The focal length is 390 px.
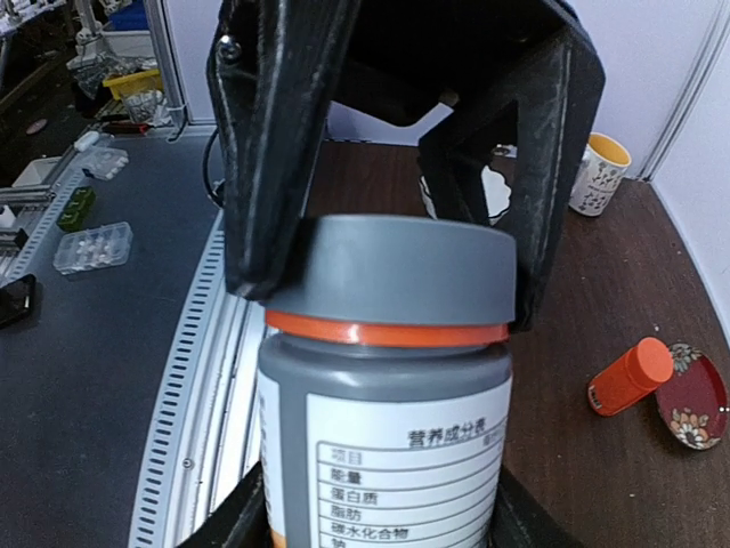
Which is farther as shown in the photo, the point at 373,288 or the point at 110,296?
the point at 110,296

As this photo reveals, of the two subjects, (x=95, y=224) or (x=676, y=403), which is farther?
(x=95, y=224)

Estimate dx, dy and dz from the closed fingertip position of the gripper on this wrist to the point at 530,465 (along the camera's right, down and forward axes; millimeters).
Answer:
(169, 151, 260)

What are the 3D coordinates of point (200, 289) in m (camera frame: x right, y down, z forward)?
(-0.216, 0.023, 0.459)

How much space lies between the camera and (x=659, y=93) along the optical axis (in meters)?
0.58

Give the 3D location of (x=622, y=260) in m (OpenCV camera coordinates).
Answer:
(0.406, -0.017, 0.534)

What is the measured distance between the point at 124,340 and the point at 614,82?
35.71 inches

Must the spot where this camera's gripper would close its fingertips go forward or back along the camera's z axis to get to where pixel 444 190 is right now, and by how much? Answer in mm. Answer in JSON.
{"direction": "forward", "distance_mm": 23}

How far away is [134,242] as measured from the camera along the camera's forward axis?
1.637 feet

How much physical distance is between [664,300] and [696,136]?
14.80 inches

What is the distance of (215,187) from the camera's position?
1.876 ft

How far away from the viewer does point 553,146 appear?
75 millimetres

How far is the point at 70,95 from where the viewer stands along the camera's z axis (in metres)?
2.46

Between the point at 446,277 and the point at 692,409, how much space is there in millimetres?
564

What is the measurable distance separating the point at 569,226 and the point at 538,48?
561 millimetres

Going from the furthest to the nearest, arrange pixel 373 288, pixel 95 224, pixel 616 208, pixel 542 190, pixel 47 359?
pixel 616 208 > pixel 95 224 > pixel 47 359 > pixel 542 190 > pixel 373 288

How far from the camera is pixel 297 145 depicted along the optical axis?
0.05 meters

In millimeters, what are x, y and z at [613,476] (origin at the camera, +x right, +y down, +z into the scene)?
(275, 233, 337)

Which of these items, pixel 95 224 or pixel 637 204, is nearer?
pixel 95 224

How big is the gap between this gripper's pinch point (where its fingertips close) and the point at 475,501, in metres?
0.04

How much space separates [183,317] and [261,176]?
44.5 centimetres

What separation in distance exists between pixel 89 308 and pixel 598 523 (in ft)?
2.21

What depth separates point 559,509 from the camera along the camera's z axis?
32.0 cm

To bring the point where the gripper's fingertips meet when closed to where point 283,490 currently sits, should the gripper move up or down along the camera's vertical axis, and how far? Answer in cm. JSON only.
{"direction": "up", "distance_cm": 1.6}

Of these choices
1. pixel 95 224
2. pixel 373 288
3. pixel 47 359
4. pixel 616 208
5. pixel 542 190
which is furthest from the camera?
pixel 616 208

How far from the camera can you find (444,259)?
0.06m

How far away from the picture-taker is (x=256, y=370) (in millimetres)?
400
